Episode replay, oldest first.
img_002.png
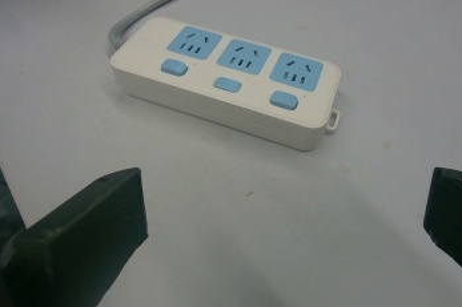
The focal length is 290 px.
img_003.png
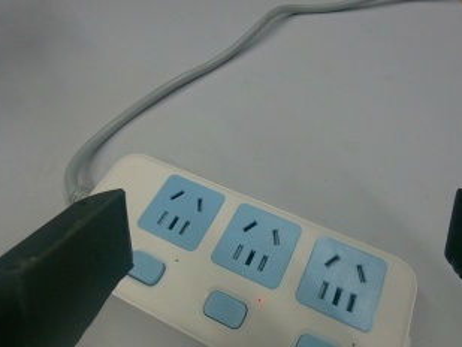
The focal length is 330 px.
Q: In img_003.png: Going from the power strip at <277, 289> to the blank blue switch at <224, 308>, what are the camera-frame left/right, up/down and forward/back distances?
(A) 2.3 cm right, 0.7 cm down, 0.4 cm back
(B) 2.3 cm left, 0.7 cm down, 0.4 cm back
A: (B)
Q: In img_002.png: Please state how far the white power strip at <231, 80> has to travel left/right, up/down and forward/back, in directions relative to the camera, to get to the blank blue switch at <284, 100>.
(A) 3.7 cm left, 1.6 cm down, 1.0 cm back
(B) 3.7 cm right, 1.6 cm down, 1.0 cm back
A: (B)
